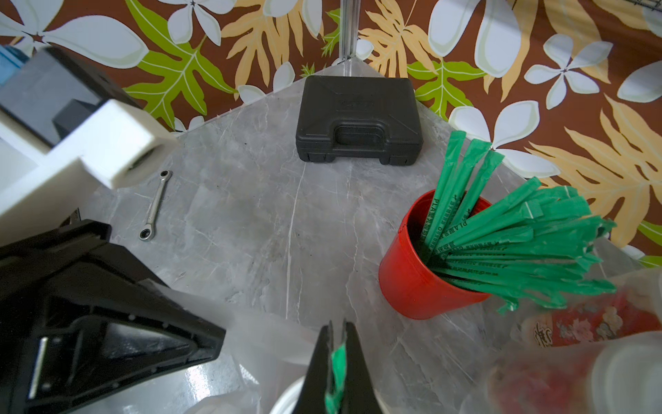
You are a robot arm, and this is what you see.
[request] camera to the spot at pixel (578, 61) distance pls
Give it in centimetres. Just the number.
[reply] 33.7
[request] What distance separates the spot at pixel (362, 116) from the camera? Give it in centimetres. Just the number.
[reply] 43.6
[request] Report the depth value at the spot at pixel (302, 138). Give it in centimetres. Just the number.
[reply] 41.8
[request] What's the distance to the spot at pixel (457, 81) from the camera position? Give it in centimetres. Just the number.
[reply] 49.2
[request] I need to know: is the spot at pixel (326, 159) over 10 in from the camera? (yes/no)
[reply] Yes
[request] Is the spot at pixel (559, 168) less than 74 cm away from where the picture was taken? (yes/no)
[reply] Yes
